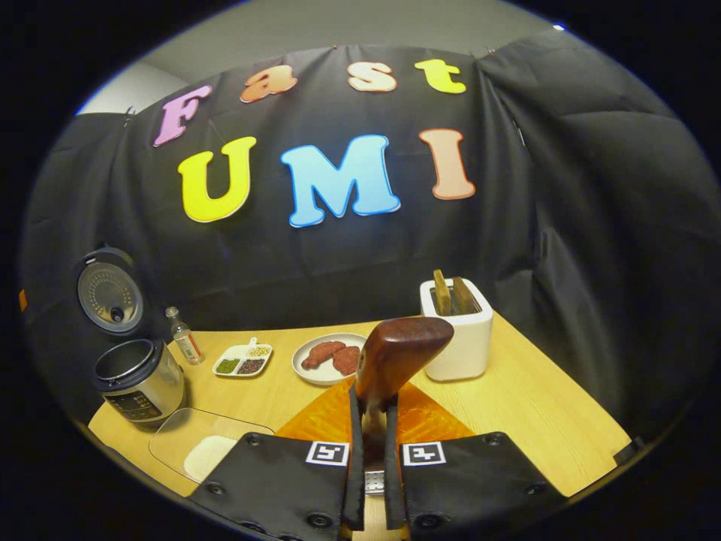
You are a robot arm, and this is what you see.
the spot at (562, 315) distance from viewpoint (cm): 56.5
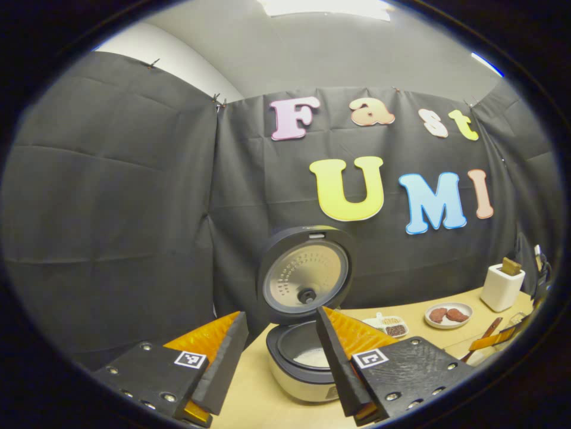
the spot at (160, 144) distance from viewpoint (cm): 69.8
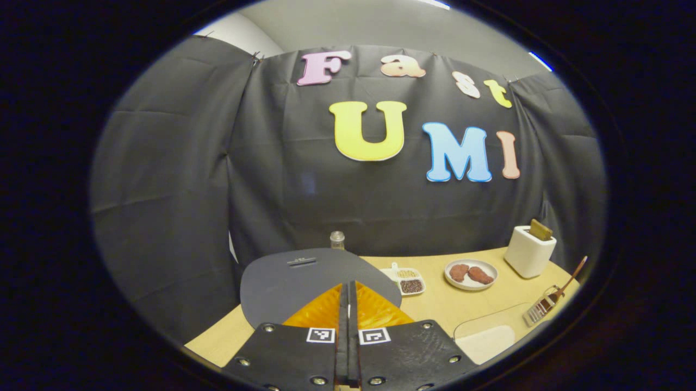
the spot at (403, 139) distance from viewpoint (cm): 70.5
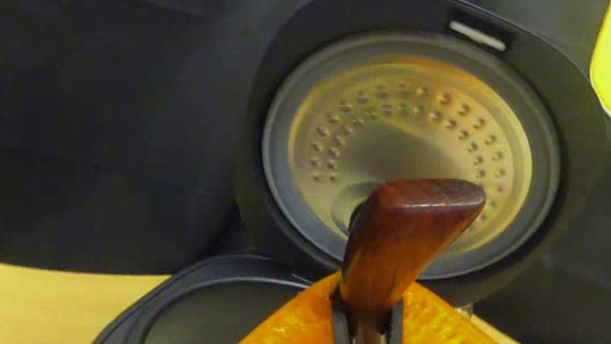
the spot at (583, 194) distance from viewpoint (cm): 17.9
